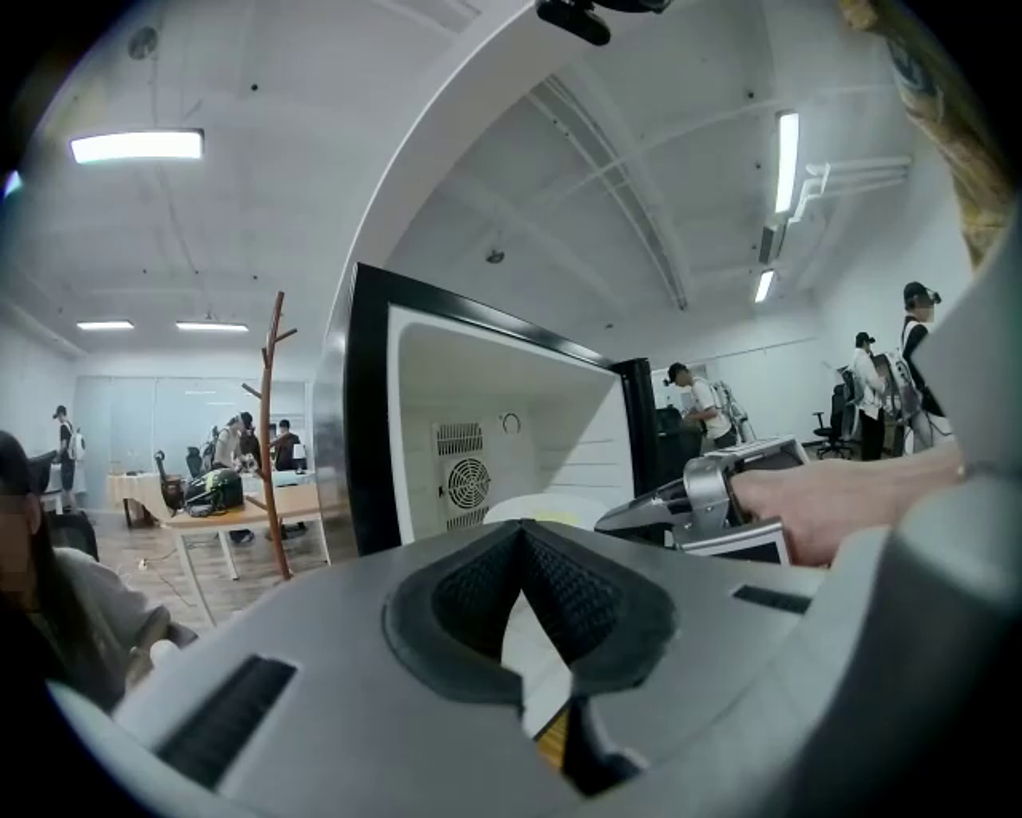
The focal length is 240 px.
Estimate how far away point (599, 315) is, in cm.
441.2
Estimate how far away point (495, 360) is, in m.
0.217
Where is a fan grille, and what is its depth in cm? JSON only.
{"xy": [470, 478], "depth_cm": 36.8}
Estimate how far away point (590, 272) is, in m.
3.140
